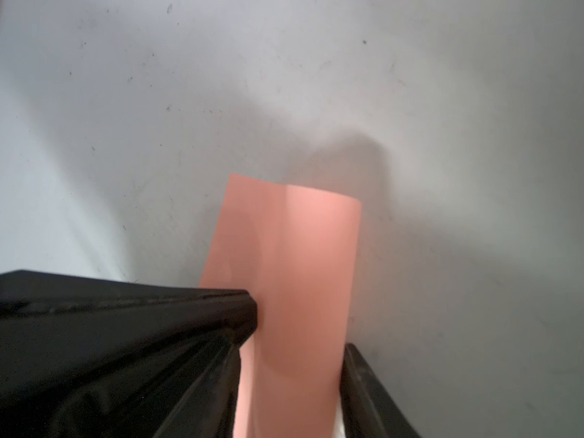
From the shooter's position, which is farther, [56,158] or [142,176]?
[56,158]

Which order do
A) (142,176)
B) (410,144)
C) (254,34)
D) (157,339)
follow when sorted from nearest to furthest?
(157,339) → (410,144) → (254,34) → (142,176)

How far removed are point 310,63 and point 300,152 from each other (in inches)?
1.38

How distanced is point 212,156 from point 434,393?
125 mm

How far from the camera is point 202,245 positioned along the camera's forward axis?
4.73 inches

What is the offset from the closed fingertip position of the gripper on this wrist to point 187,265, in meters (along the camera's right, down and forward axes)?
(-0.051, -0.028, 0.027)

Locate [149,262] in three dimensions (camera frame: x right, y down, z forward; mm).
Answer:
(-77, 22, 132)

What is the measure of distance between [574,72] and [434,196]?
49mm

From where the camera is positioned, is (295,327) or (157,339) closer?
(157,339)

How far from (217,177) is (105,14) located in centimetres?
14.3

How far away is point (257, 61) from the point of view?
11.2 cm

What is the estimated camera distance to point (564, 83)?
7.4 cm

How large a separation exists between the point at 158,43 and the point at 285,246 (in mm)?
133

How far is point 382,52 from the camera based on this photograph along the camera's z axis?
0.093m

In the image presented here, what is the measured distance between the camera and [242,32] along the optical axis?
11.6 centimetres

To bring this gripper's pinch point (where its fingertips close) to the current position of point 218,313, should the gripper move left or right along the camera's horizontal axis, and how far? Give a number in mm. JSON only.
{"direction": "left", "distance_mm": 23}

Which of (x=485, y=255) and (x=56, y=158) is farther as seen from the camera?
(x=56, y=158)

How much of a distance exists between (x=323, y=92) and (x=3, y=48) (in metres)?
0.301

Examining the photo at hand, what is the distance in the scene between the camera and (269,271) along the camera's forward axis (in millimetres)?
101

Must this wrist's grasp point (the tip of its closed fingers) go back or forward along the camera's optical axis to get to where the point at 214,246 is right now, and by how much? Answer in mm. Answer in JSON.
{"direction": "forward", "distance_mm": 20}

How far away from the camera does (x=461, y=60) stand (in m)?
0.084

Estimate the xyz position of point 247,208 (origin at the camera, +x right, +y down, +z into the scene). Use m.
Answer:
(-0.020, -0.005, 0.110)

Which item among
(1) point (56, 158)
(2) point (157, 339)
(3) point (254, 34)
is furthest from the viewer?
(1) point (56, 158)

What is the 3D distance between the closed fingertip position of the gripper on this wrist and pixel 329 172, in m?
0.069

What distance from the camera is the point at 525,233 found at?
0.076 m

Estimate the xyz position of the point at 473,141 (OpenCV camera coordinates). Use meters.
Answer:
(0.059, -0.024, 0.081)

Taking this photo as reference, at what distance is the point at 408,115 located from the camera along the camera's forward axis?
8.8cm
